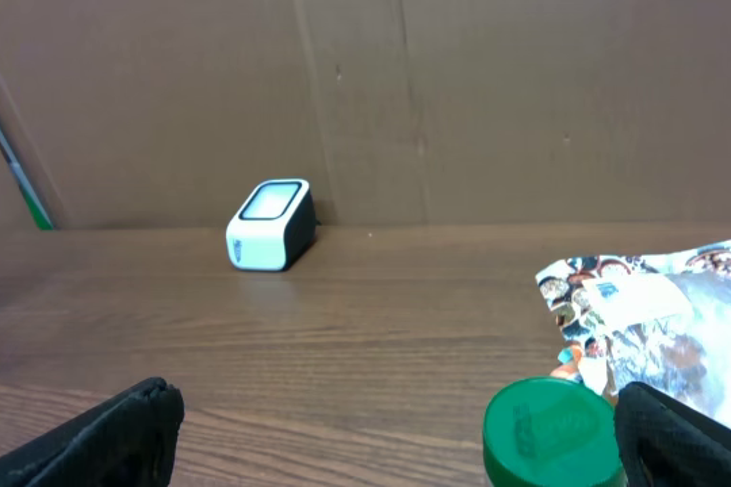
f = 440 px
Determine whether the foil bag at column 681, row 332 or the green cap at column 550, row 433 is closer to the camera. The green cap.
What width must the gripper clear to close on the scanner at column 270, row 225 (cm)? 12.0cm.
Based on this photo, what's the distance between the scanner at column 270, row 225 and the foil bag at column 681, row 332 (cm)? 47.1cm.
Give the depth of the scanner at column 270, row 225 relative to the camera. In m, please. 0.571m.
